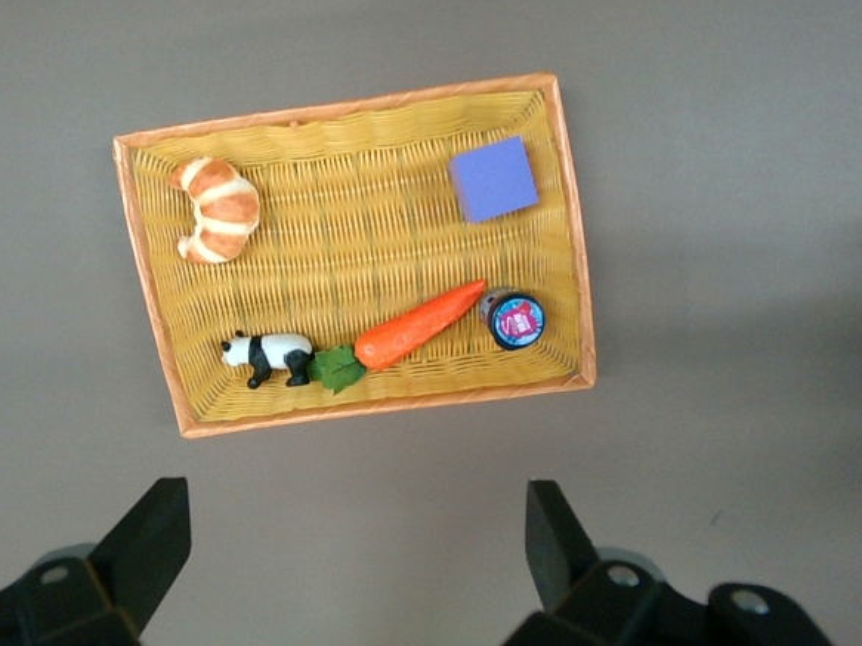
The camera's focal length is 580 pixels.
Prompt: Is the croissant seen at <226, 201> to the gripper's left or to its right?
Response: left

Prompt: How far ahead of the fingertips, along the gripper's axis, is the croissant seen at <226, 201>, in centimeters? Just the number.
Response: 36.8

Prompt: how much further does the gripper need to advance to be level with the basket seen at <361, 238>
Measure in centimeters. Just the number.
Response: 41.4

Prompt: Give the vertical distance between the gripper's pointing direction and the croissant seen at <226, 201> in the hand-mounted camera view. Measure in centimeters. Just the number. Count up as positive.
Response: 11.8

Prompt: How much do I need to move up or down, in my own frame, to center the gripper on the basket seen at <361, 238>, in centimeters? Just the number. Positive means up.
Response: 8.5

